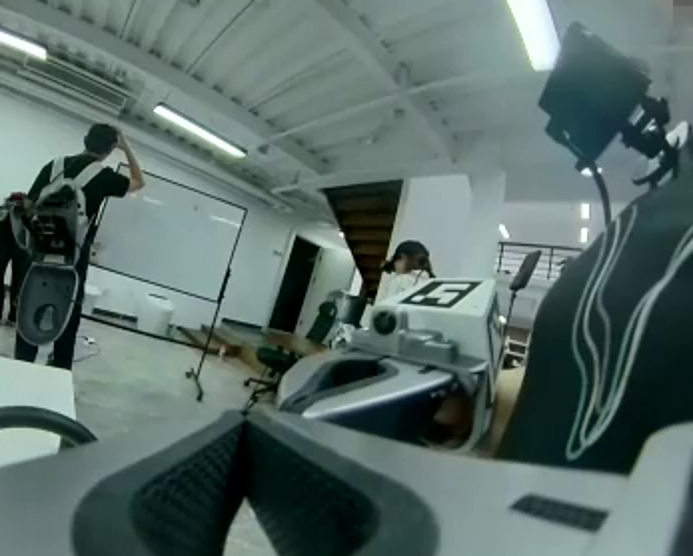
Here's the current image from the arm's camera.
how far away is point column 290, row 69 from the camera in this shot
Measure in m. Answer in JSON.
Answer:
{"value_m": 2.18}
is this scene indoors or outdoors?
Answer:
indoors
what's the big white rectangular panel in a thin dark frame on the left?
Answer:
a whiteboard on a stand
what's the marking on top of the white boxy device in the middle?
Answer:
black square fiducial-style marker
